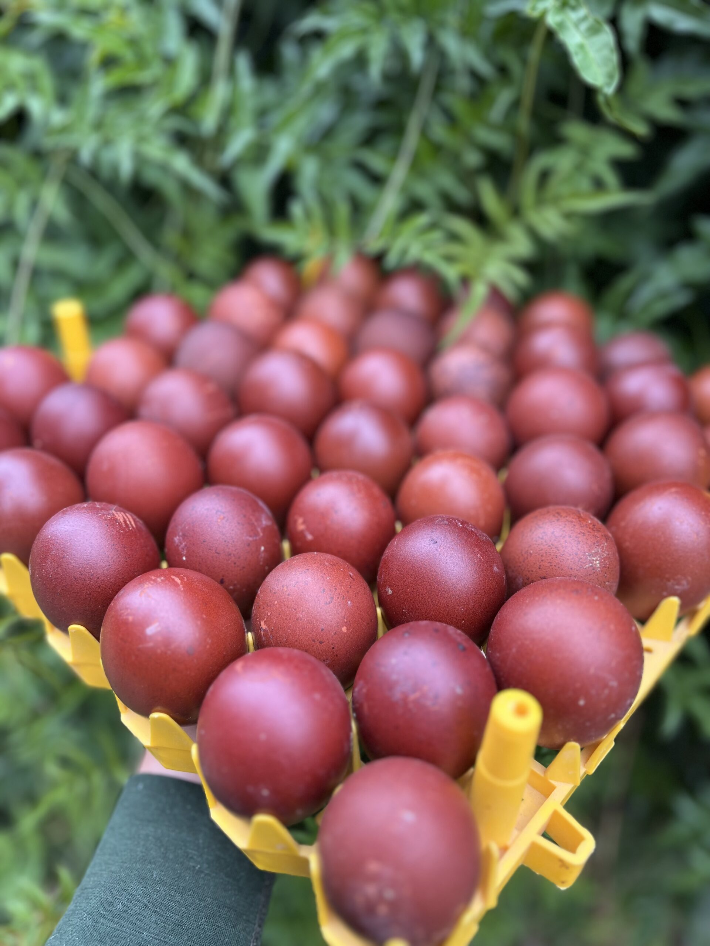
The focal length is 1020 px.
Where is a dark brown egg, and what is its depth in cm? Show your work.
Location: (274, 734)
Edges: (267, 813), (282, 647)
Span in the image = √((282 − 267)² + (813 − 647)²) = 167 px
Actual span ≈ 4.9 cm
Distance from the camera = focal length × actual span ÷ span in the image = 1020 × 4.9 ÷ 167 = 29.9 cm
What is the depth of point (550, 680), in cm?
31.3
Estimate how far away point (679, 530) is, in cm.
36.6
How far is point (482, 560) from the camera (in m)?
0.345
